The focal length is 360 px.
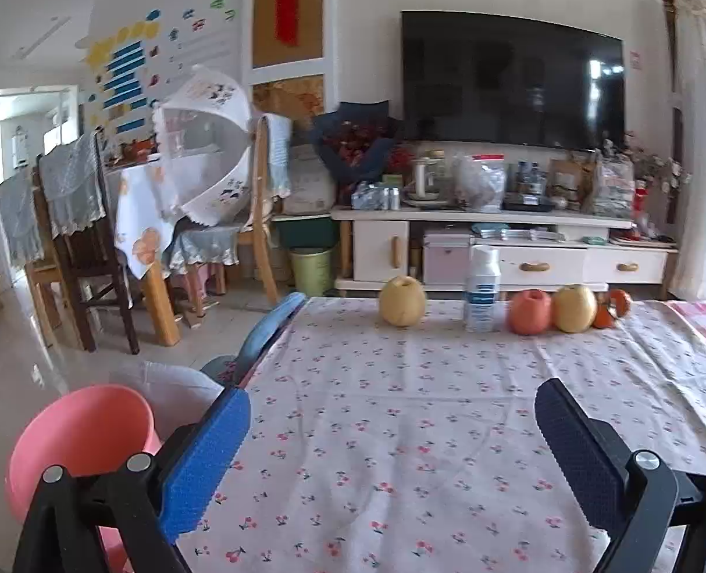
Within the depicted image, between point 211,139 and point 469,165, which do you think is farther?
point 211,139

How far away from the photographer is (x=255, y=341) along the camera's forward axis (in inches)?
21.44

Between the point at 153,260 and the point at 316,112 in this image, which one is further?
the point at 316,112

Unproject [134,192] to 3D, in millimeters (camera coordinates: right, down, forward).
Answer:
(-863, -361, 1169)

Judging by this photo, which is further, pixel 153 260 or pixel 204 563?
pixel 153 260

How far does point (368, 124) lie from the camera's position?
1.575 metres

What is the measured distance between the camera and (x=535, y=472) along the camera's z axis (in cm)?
28.0

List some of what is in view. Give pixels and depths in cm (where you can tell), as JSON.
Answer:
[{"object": "yellow pear", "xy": [402, 302], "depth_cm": 55.9}, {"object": "cherry-print tablecloth", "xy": [427, 401], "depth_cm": 40.7}, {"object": "pink bucket", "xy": [81, 436]}, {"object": "apple", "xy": [530, 312], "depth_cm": 49.7}, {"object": "white bottle", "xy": [482, 293], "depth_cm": 52.0}, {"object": "grey cushion", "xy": [177, 389], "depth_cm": 44.6}]

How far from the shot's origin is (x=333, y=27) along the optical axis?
4.917ft

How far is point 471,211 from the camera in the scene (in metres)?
1.469

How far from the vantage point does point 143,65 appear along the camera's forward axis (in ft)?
5.718

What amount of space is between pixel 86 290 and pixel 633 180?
267.7cm

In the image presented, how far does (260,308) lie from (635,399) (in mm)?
1629

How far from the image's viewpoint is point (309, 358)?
50.9cm

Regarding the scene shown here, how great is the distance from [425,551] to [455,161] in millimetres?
1537

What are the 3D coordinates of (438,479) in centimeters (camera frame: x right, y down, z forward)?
(7.7, 18.3, 29.5)

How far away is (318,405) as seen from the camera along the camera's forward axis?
41.4cm

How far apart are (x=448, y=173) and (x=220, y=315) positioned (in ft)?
4.232
